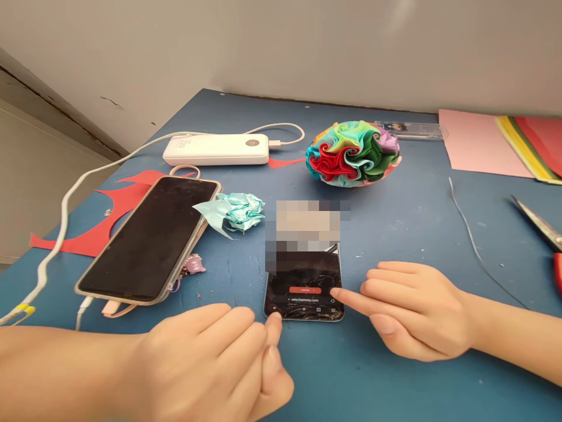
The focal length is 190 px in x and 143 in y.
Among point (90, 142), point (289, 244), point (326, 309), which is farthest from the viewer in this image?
point (90, 142)

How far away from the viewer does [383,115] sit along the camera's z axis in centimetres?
37.0

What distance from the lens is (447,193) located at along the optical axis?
0.251 meters

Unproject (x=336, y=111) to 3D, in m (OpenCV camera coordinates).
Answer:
(0.119, -0.278, 0.383)

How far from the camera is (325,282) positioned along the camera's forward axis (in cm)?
18.3

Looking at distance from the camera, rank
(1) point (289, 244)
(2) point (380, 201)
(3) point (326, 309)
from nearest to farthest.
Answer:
(3) point (326, 309)
(1) point (289, 244)
(2) point (380, 201)

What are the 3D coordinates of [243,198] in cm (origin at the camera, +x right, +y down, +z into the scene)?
(-4.2, -2.0, 21.7)

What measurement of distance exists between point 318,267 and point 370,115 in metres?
0.413

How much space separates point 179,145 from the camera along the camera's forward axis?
285 millimetres

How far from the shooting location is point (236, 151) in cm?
27.9

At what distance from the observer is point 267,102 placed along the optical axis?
40.7 centimetres

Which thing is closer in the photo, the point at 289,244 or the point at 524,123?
the point at 289,244

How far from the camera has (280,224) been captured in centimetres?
22.4

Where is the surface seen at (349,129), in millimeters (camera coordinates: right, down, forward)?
(72, -112, 187)

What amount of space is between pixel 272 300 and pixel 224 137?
29.5cm

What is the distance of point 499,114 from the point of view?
34.0 cm

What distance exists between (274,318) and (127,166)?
1.123ft

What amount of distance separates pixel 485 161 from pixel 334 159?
0.982 feet

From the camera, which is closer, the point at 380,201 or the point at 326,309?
the point at 326,309

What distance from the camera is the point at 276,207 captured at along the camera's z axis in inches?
9.73

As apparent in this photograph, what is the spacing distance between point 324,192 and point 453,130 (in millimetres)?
317

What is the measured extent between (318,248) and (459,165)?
0.978 ft
